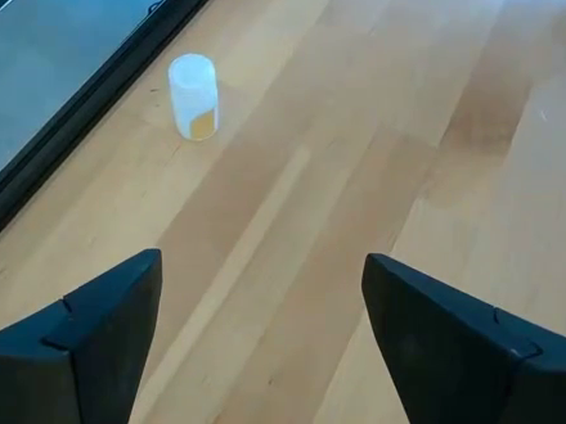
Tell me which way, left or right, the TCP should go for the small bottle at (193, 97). left
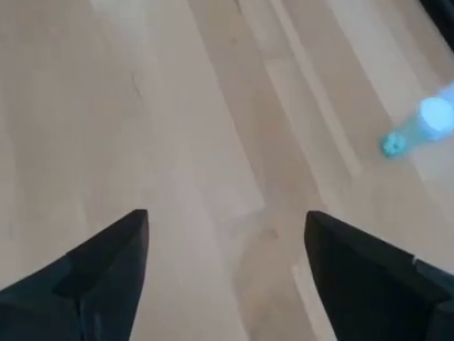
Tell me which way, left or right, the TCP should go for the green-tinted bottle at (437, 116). right
